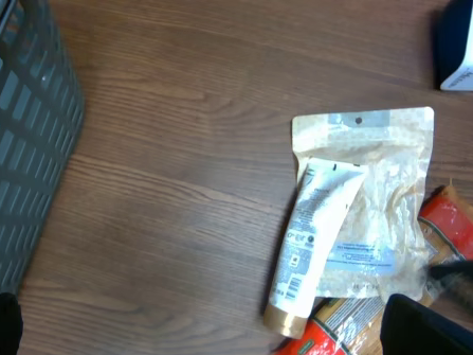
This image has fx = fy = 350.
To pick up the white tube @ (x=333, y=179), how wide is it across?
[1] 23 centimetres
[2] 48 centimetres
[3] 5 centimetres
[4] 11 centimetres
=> 3
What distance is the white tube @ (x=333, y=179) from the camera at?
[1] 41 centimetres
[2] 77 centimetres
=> 1
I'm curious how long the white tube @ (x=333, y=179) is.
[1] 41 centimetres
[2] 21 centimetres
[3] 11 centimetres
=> 2
